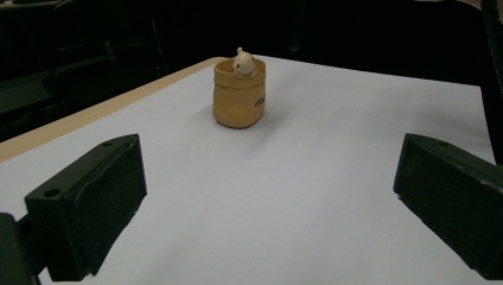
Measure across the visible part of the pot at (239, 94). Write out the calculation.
Actual size ≈ 7.0 cm
Edges: (214, 93), (265, 93)
Size in pixels = 265 - 214 = 51 px
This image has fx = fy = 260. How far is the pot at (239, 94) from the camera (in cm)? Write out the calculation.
Distance from the camera = focal length · actual size / size in pixels = 260 · 7.0 / 51 = 35.7 cm
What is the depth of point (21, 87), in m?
1.309
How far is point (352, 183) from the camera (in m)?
0.271
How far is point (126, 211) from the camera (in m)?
0.078
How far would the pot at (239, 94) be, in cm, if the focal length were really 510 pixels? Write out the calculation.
Distance from the camera = focal length · actual size / size in pixels = 510 · 7.0 / 51 = 70.0 cm
